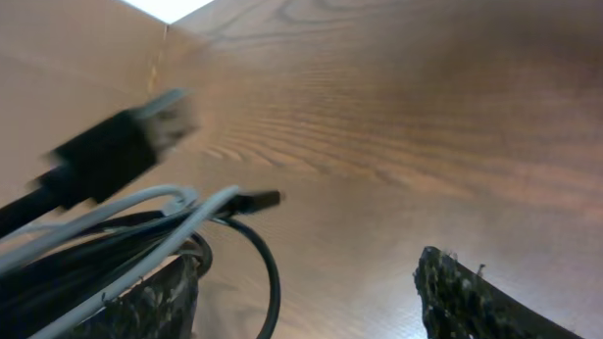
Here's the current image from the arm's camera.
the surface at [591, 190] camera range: 8.6 in.
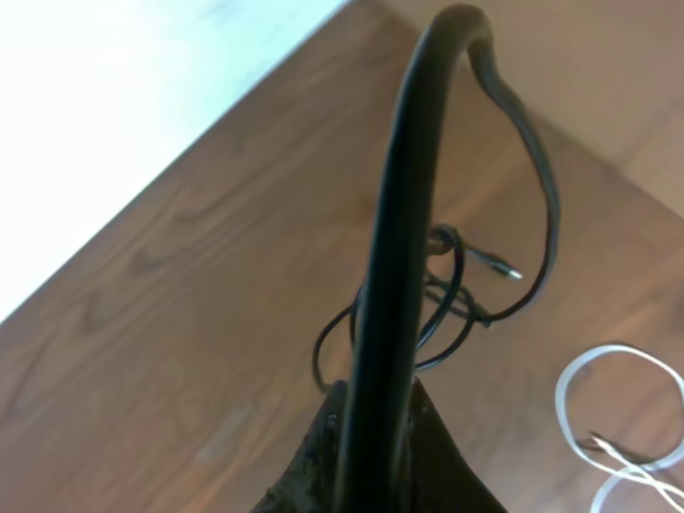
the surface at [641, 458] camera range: 16.3 in.
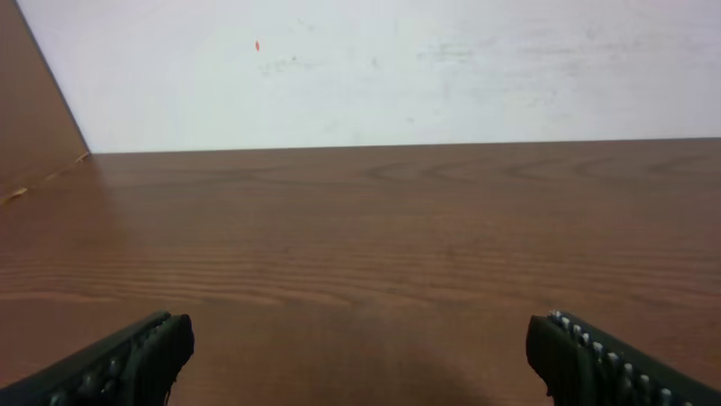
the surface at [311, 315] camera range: 12.4 in.
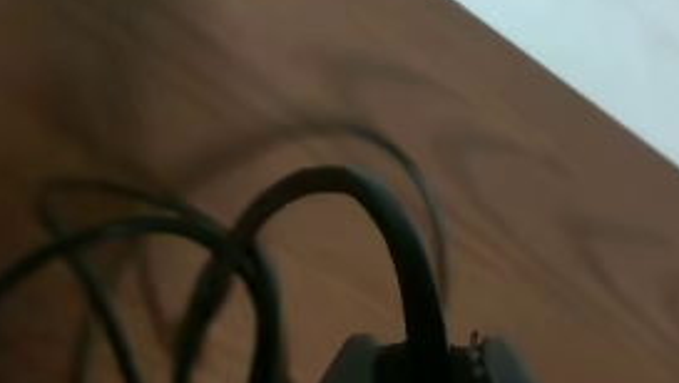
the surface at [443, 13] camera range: 20.4 in.
